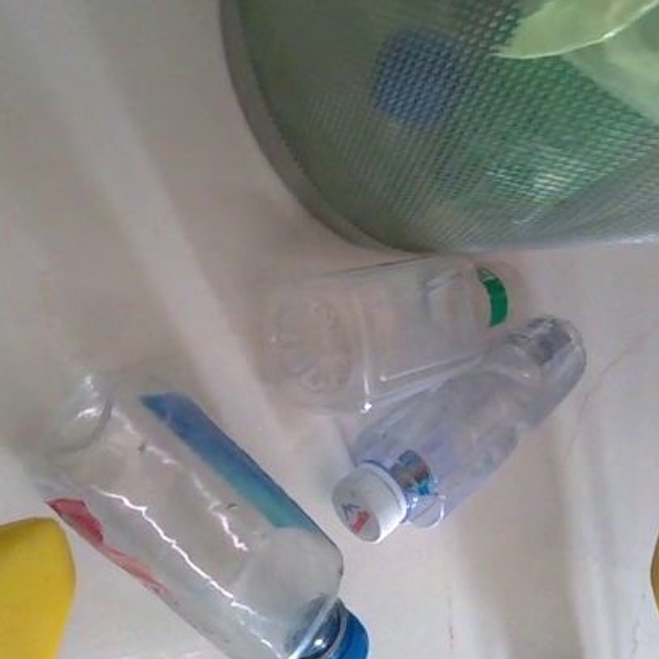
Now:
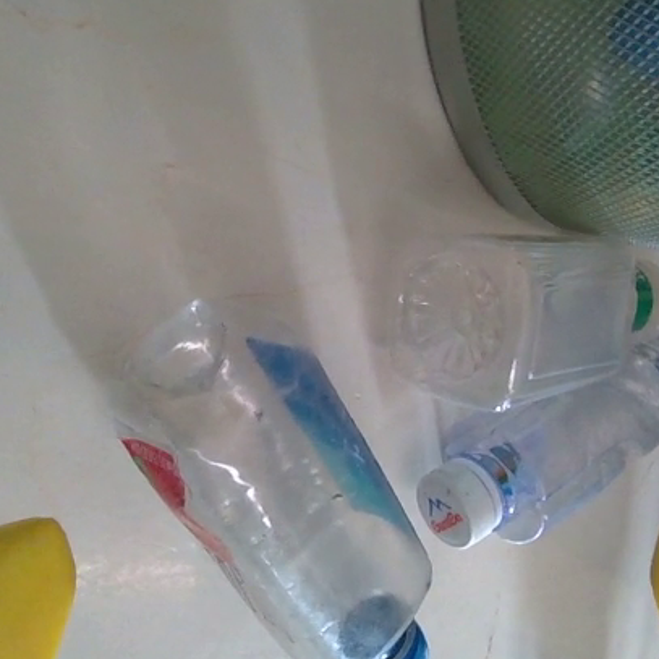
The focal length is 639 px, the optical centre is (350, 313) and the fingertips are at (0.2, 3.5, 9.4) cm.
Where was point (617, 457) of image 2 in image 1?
[503, 434]
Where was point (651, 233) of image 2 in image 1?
[466, 241]
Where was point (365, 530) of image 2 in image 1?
[265, 532]
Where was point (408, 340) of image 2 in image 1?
[287, 373]
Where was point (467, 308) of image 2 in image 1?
[322, 336]
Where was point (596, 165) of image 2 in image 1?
[399, 197]
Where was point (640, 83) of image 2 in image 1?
[405, 131]
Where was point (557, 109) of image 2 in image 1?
[356, 161]
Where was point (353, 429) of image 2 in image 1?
[240, 453]
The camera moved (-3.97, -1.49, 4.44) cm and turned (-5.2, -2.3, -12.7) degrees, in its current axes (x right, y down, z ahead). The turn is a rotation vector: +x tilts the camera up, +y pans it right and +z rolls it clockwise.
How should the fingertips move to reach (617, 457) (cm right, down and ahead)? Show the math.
Same point in image 1: (503, 434)
Lens distortion: small
With the camera's turn undone = (503, 434) rotated by (5.2, 2.3, 12.7) degrees = (504, 409)
Parallax in x = 504 - 617 = -113 px
Pixels from centre = 504 - 350 = 154 px
Depth = (focal length · move right - pixels from centre · move ahead) / parallax = (639 · (-3.97) - 154 · 4.44) / (-113) = (-2536.83 - 683.76) / (-113) = -3220.59 / (-113) = 28.5 cm
Right of the camera = (x - centre x) · depth / focal length = (617 - 350) · 28.5 / 639 = 11.9 cm
Down from the camera = (y - centre y) · depth / focal length = (457 - 313) · 28.5 / 639 = 6.4 cm
Offset = (right, down, depth) - fingertips = (11.9, 6.4, 28.5) - (0.2, 3.5, 9.4) = (11.7, 2.9, 19.1) cm
Would the fingertips close on that exact spot? no
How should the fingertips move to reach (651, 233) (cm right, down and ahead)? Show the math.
Same point in image 1: (466, 241)
Lens distortion: small
With the camera's turn undone = (466, 241) rotated by (5.2, 2.3, 12.7) degrees = (514, 212)
Parallax in x = 514 - 651 = -137 px
Pixels from centre = 514 - 350 = 164 px
Depth = (focal length · move right - pixels from centre · move ahead) / parallax = (639 · (-3.97) - 164 · 4.44) / (-137) = (-2536.83 - 728.16) / (-137) = -3264.99 / (-137) = 23.8 cm
Right of the camera = (x - centre x) · depth / focal length = (651 - 350) · 23.8 / 639 = 11.2 cm
Down from the camera = (y - centre y) · depth / focal length = (233 - 313) · 23.8 / 639 = -3.0 cm
Offset = (right, down, depth) - fingertips = (11.2, -3.0, 23.8) - (0.2, 3.5, 9.4) = (11.0, -6.5, 14.4) cm
Would the fingertips close on that exact spot? no
